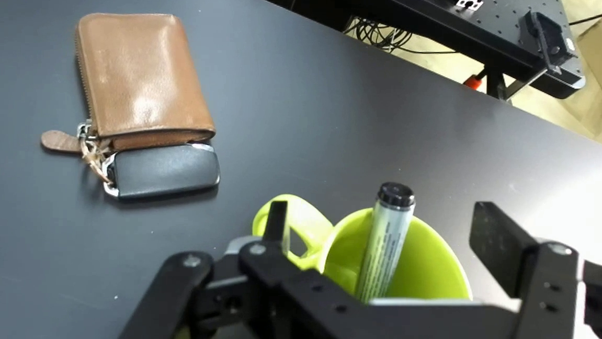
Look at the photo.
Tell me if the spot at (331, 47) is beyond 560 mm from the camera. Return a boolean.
false

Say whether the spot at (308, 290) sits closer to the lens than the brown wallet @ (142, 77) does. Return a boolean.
true

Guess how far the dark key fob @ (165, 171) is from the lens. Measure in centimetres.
25.6 cm, roughly.

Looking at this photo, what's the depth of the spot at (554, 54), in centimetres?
The camera is 43.8 cm from the spot at (554, 54).

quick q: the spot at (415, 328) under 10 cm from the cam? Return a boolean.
true

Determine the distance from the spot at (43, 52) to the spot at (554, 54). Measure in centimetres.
roughly 50.6 cm

